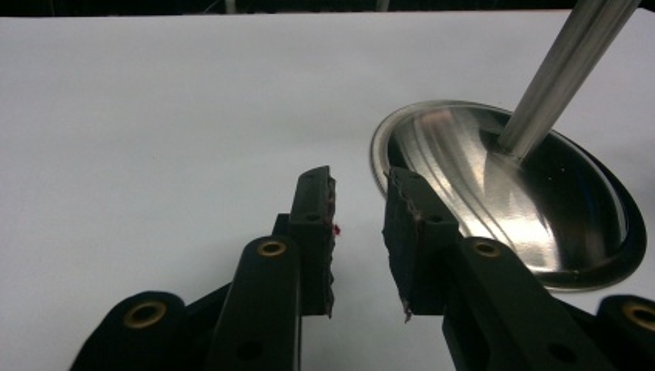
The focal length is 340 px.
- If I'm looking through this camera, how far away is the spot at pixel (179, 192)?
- 0.157 m.
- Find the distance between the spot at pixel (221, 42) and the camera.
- 0.273 m.
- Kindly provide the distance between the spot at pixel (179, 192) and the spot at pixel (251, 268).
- 0.106 m.
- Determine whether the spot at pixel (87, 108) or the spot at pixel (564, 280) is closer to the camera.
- The spot at pixel (564, 280).
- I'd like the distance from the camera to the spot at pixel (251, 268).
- 0.066 m.
